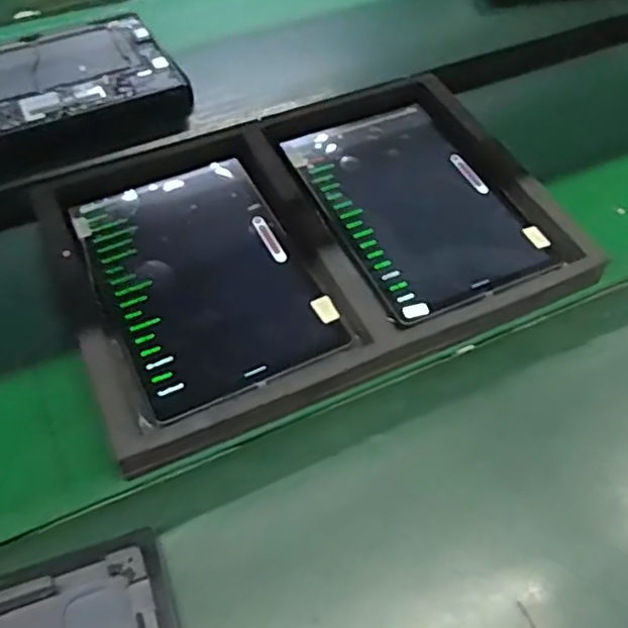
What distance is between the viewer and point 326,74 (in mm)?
824

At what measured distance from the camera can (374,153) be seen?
66.5cm

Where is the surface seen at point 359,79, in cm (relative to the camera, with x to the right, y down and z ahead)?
(5.8, -29.4, 83.6)

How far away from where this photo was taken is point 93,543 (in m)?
0.430

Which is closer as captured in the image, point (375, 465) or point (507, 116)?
point (375, 465)

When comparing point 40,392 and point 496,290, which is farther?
point 496,290

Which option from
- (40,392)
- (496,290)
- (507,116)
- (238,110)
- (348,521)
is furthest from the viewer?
(507,116)

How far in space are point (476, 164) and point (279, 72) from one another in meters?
0.287

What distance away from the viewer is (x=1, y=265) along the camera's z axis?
22.83 inches

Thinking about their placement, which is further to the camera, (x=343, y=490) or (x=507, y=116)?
(x=507, y=116)

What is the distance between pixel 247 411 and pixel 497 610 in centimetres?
21.7

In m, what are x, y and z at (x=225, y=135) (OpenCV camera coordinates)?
(-0.090, -0.182, 0.680)

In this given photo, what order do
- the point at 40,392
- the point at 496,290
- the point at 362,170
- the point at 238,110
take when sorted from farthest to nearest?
1. the point at 238,110
2. the point at 362,170
3. the point at 496,290
4. the point at 40,392

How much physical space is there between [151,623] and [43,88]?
56.5 cm

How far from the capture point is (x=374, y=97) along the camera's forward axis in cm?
72.3

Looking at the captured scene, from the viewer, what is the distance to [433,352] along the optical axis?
1.782 ft

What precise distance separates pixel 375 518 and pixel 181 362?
188 mm

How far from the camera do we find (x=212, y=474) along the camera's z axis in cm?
46.9

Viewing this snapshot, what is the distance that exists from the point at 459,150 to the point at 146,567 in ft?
1.563

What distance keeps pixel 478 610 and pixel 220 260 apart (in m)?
0.339

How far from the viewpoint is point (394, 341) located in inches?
20.48

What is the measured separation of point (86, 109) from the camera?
2.268 ft

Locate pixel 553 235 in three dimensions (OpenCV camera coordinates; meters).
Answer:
(0.213, -0.070, 0.594)
